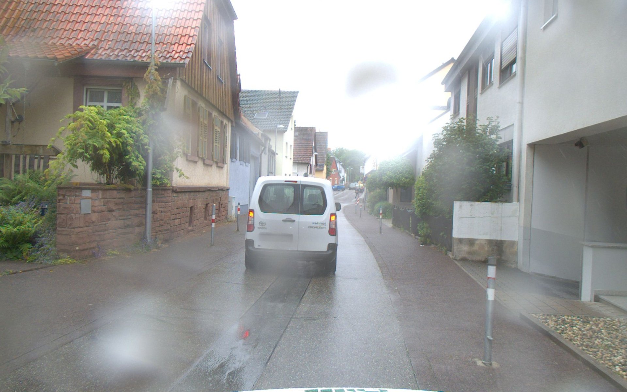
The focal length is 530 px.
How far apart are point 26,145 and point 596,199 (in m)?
13.6

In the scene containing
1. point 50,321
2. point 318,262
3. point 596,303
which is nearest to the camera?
point 50,321

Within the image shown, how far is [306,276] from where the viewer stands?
9.63 m

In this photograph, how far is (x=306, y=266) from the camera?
9.57 metres

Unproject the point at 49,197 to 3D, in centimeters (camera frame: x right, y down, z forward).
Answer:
(-536, 9, 1052)

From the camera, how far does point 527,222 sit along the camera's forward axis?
1215 cm

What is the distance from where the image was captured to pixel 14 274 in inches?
323

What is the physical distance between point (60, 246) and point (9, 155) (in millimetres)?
3536

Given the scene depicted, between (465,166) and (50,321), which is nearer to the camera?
(50,321)

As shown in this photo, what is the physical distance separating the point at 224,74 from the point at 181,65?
695cm

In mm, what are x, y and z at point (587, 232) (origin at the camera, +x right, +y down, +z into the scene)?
(6147, 852, 12032)

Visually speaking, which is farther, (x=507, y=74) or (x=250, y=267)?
(x=507, y=74)

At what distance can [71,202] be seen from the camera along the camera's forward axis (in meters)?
9.48

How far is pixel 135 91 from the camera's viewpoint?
511 inches

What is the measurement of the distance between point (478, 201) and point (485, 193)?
38cm

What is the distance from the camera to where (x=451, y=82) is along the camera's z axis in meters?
22.9

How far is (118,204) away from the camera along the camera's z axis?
10.8m

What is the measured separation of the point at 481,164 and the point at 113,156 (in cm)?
834

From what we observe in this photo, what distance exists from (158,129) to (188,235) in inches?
163

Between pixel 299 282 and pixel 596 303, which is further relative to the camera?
pixel 299 282

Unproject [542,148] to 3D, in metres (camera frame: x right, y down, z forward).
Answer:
(5.16, -0.98, 12.13)

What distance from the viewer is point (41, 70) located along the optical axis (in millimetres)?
11527

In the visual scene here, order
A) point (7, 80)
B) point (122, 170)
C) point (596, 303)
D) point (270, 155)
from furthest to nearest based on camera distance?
point (270, 155)
point (122, 170)
point (596, 303)
point (7, 80)
